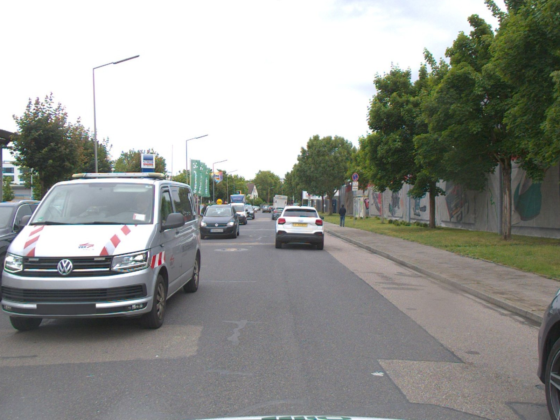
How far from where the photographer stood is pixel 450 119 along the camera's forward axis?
23339 mm

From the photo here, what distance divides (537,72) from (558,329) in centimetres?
1157

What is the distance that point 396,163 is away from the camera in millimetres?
30740

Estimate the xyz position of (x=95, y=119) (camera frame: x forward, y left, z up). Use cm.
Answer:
(2880, 946, 442)

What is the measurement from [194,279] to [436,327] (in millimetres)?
4412

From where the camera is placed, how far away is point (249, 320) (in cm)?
756

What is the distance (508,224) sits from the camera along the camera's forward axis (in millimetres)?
22123

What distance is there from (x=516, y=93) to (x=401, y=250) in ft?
21.4

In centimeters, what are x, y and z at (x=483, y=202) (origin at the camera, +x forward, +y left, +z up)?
(3003, -1077, 38)

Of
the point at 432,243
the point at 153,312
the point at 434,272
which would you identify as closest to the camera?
the point at 153,312

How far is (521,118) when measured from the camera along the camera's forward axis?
14.9 metres

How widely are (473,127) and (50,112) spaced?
18.8m

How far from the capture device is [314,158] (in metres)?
74.6

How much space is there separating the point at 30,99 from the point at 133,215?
19.1m

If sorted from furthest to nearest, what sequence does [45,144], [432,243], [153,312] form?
[45,144], [432,243], [153,312]

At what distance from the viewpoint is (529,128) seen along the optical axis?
1537 cm

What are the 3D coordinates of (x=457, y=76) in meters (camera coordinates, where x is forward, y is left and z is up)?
(21.11, -6.61, 4.73)

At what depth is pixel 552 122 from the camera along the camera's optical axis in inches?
479

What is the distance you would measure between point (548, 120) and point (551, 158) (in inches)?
65.7

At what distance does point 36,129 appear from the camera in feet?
85.9

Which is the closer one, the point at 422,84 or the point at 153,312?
the point at 153,312

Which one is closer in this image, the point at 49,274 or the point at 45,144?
the point at 49,274

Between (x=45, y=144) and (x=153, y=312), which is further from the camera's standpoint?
(x=45, y=144)
